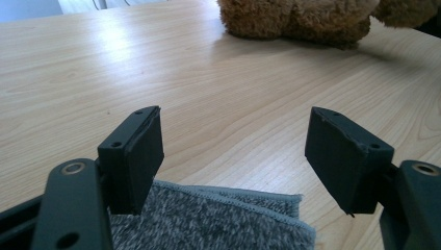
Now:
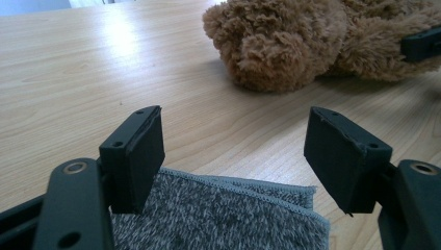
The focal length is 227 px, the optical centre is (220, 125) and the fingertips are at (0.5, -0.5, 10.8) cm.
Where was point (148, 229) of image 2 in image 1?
[133, 243]
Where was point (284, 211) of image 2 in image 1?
[270, 221]
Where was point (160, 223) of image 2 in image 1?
[146, 236]
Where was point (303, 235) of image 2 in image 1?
[288, 245]
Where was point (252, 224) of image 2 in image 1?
[238, 234]
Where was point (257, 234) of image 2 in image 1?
[243, 245]
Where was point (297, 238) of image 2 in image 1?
[283, 247]
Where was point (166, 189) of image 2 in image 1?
[153, 200]
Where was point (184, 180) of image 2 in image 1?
[171, 191]
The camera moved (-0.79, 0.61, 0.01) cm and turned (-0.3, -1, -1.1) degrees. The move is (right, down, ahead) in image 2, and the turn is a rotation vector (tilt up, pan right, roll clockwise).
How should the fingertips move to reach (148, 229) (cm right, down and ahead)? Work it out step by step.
Match in image 1: (133, 243)
Lens distortion: small
Corrected for the turn = (133, 243) rotated by (0.3, 1, 1.1) degrees = (136, 239)
Disparity in x = 136 − 148 = -12 px
Pixels from centre = 136 − 220 = -84 px
Depth = (focal length × move right − pixels from centre × move ahead) ÷ disparity = (227 × (-0.79) − (-84) × 0.01) ÷ (-12) = (-179.33 − (-0.84)) ÷ (-12) = -178.49 ÷ (-12) = 14.9 cm
Right of the camera ≈ -4.8 cm
Down from the camera ≈ 6.9 cm
From the fingertips = (right, down, depth) − fingertips = (-4.8, 6.9, 14.9) − (0.5, -0.5, 10.8) = (-5.3, 7.4, 4.1) cm
Between the fingers? no
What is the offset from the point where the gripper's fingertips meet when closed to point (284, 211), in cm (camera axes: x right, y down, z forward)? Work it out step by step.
Match in image 1: (270, 221)
Lens distortion: small
Corrected for the turn = (270, 221) rotated by (0.3, 1, 1.1) degrees = (272, 221)
Disparity in x = 272 − 284 = -12 px
Pixels from centre = 272 − 220 = 52 px
Depth = (focal length × move right − pixels from centre × move ahead) ÷ disparity = (227 × (-0.79) − 52 × 0.01) ÷ (-12) = (-179.33 − 0.52) ÷ (-12) = -179.85 ÷ (-12) = 15.0 cm
Right of the camera = (x − centre x) × depth ÷ focal length = (284 − 220) × 15.0 ÷ 227 = 4.2 cm
Down from the camera = (y − centre y) × depth ÷ focal length = (211 − 125) × 15.0 ÷ 227 = 5.7 cm
From the fingertips = (right, down, depth) − fingertips = (4.2, 5.7, 15.0) − (0.5, -0.5, 10.8) = (3.7, 6.2, 4.2) cm
Between the fingers? no
